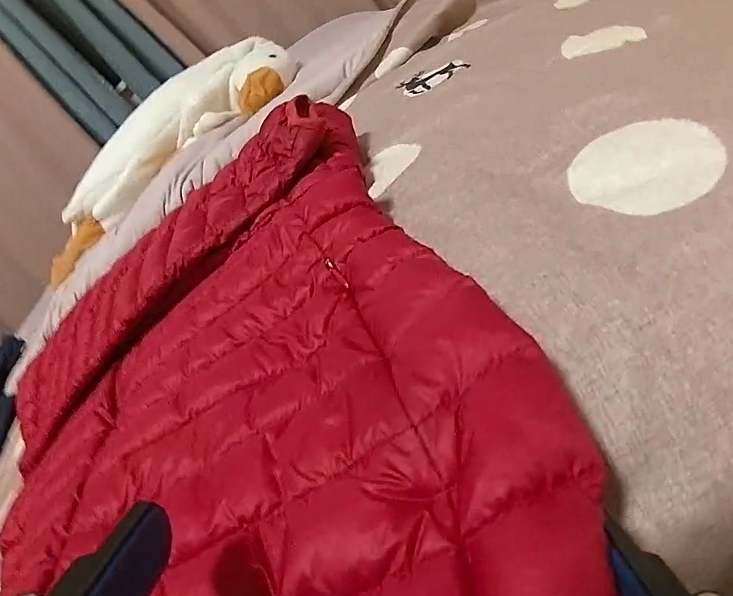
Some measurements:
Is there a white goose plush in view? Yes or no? Yes
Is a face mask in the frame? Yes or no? No
